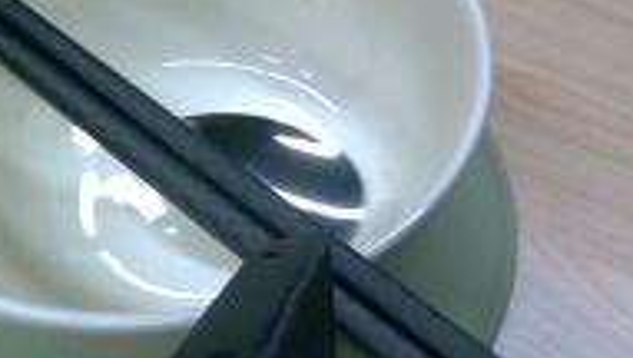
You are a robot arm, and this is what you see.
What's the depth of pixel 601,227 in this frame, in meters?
Approximately 0.202 m.
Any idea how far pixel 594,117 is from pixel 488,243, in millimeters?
Somewhere around 64 mm.
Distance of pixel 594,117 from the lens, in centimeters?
It's 22.3 cm away.
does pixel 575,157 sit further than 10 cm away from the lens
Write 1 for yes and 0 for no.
1
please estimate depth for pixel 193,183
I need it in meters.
Roughly 0.116 m.
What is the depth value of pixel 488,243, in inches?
7.6 in.
